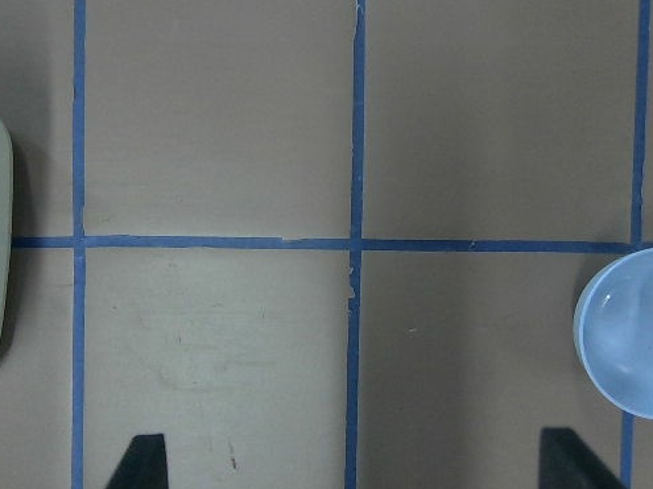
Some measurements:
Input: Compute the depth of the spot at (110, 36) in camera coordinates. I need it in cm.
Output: Its depth is about 50.2 cm.
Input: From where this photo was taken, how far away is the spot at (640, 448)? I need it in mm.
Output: That's 561 mm.
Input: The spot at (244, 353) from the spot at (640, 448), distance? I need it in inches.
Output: approx 14.3 in
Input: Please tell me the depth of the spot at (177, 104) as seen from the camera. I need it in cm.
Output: Looks like 51.0 cm.
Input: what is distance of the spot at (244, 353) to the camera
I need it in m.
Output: About 0.529 m.
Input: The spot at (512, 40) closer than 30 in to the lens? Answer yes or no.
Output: Yes
